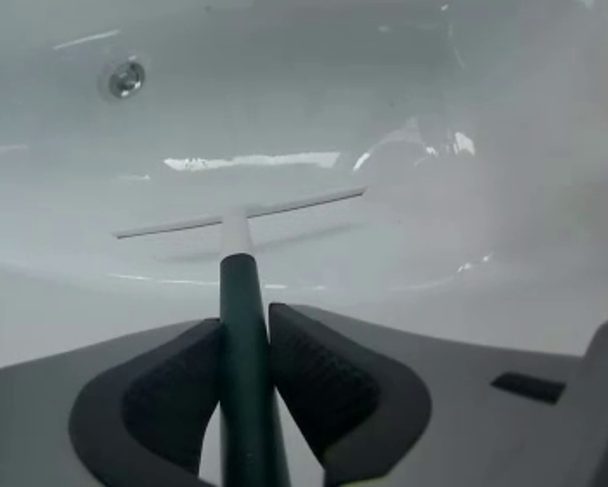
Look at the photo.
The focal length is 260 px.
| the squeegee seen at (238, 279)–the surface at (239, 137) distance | 222 mm |
